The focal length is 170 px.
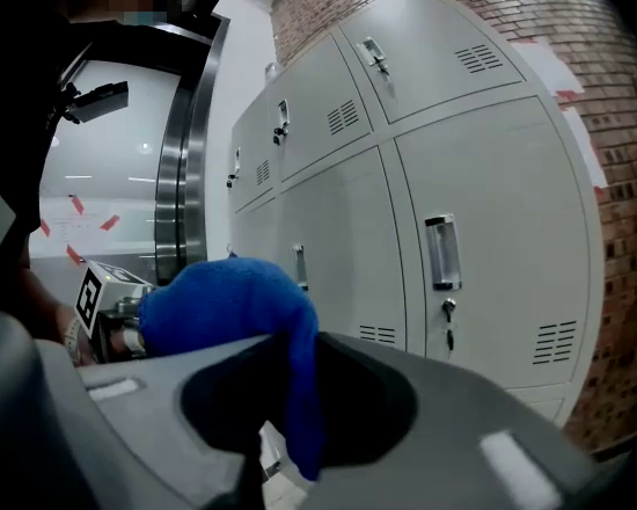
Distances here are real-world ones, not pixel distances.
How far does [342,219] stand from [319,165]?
0.458 ft

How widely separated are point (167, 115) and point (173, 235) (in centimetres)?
72.7

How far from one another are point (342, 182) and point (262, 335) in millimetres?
312

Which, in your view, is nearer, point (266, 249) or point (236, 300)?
point (236, 300)

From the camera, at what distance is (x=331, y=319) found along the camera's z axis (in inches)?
14.15

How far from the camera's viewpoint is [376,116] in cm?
26.8

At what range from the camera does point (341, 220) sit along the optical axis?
33.5cm

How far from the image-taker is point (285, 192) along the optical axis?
0.432 metres

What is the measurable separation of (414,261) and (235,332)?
0.260 metres

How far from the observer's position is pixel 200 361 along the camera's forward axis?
0.055 m

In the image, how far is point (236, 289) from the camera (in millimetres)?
90

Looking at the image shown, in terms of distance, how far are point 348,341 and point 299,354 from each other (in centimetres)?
3.0

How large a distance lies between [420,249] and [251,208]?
49.8 centimetres

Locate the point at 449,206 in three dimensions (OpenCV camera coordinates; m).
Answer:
(0.191, -0.067, 0.218)

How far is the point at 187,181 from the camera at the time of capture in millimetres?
543

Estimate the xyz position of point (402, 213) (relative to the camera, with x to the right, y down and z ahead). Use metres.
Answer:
(0.134, -0.064, 0.263)

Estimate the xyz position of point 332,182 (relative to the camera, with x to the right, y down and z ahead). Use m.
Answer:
(0.031, -0.147, 0.341)

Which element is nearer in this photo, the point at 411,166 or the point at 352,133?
the point at 411,166

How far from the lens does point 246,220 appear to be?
22.35 inches

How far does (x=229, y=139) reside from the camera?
2.218ft

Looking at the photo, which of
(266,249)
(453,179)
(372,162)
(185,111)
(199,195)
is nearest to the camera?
(453,179)

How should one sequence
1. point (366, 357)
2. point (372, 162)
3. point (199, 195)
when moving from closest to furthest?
point (366, 357) < point (372, 162) < point (199, 195)

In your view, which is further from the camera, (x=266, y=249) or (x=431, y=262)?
(x=266, y=249)
